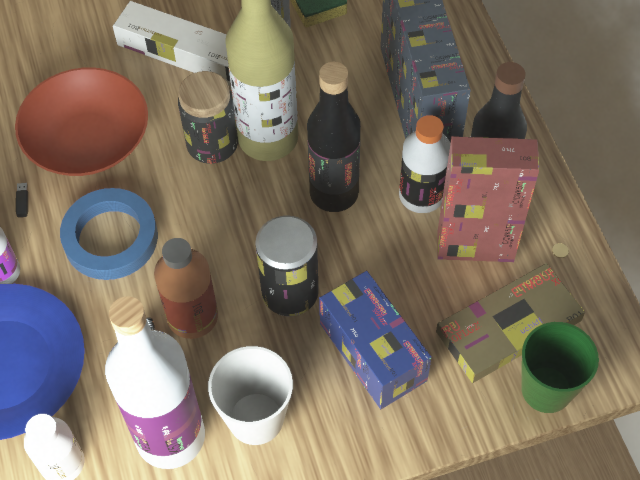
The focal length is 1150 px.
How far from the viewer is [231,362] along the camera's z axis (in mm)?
1208

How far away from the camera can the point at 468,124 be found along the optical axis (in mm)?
1454

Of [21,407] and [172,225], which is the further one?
[172,225]

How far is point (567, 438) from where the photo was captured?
6.730ft

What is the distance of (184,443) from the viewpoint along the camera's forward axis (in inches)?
46.87

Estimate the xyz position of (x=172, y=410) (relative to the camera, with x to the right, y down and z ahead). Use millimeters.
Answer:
(-142, 164, 1109)

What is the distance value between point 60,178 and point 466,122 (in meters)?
0.51

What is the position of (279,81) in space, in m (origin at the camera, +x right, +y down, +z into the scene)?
(-0.046, -0.179, 1.302)

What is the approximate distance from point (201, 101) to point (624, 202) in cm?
73.9

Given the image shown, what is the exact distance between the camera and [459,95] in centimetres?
129.5

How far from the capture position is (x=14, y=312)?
1.32 metres

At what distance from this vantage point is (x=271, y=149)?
1409 mm

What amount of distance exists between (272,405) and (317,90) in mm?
436

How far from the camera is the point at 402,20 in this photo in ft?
4.40

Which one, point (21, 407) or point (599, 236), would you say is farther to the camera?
point (599, 236)

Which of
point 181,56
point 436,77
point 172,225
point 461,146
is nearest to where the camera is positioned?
point 461,146

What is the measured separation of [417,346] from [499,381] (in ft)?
0.38
